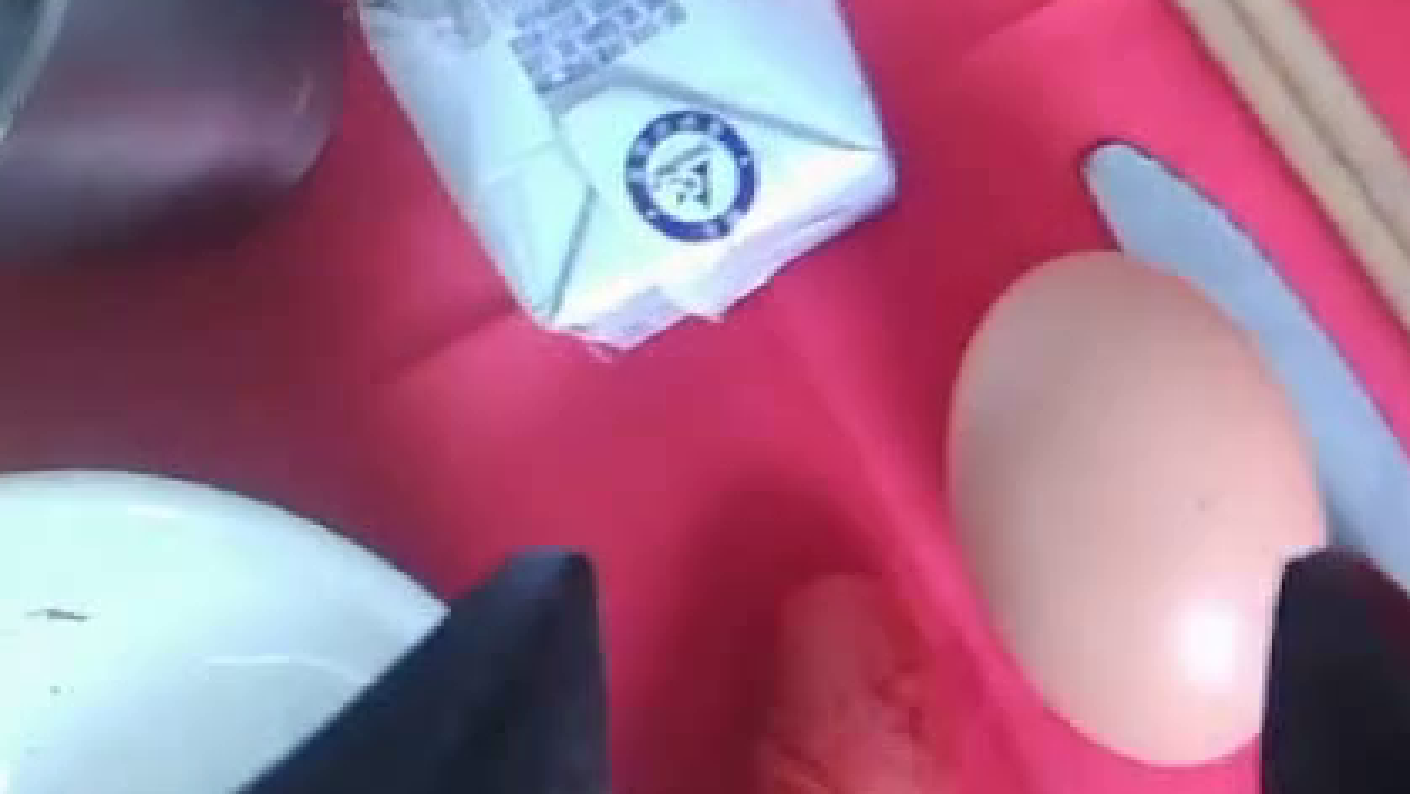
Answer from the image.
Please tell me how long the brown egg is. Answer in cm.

About 5.7 centimeters

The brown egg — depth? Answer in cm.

About 17.9 centimeters

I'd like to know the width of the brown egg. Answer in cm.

About 4.0 centimeters

